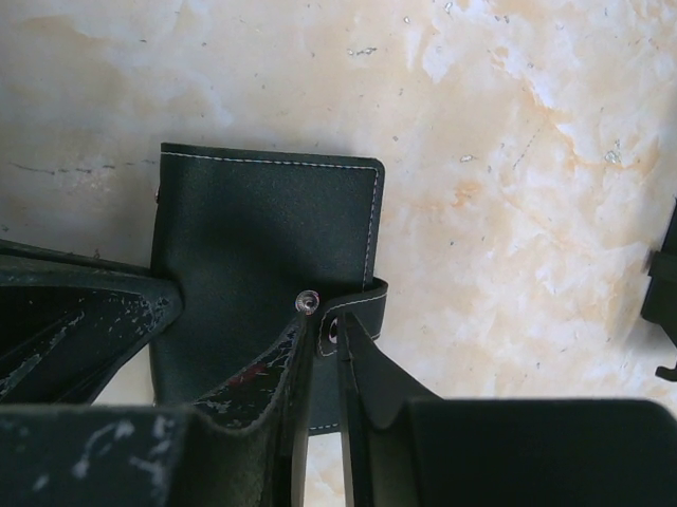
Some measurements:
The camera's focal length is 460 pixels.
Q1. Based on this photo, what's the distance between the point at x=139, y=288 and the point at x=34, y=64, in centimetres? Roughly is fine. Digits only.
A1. 7

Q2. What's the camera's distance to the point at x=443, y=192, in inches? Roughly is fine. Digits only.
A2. 8

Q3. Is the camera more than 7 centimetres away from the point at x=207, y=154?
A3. yes

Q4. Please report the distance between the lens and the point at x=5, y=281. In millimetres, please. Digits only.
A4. 94

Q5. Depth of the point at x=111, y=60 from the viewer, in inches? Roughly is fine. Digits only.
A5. 5

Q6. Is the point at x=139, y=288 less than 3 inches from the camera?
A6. no

